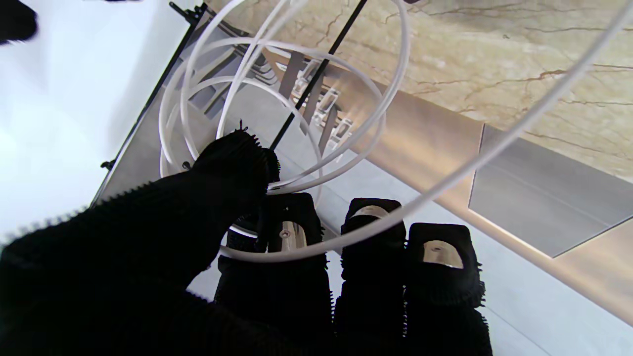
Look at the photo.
Estimate the camera's range to pixel <32, 192>.
A: 425.2 cm
B: 244.7 cm
C: 140.8 cm
C
Estimate the distance between the camera and pixel <573, 79>.
A: 43.2 cm
B: 9.8 cm
C: 20.5 cm
D: 4.6 cm
C
Find the distance between pixel <591, 227> and the camera.
A: 7.6 cm
B: 16.0 cm
C: 33.7 cm
C
Which would the camera see as farther away: pixel <338, 132> or pixel <593, 19>?
A: pixel <338, 132>
B: pixel <593, 19>
A
